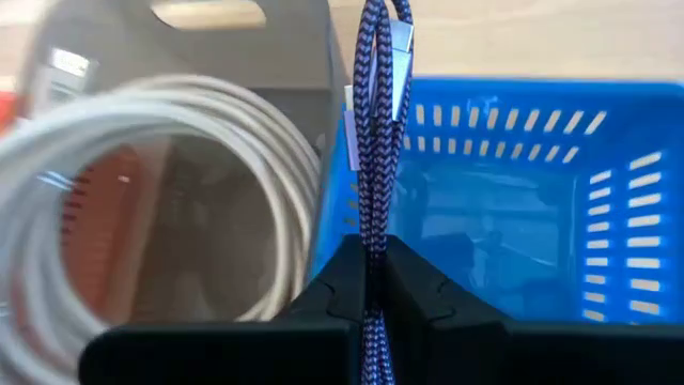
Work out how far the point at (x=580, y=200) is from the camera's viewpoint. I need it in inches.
Somewhere near 6.0 in.
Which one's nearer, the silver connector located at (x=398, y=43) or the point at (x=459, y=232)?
I'd say the silver connector located at (x=398, y=43).
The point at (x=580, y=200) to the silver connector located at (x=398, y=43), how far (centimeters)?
roughly 12.1 cm
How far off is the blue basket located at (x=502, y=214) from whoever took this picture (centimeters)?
Maybe 16.2 cm.
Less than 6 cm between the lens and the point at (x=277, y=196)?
No.
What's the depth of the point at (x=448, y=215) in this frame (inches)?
I'd estimate 6.6 in.
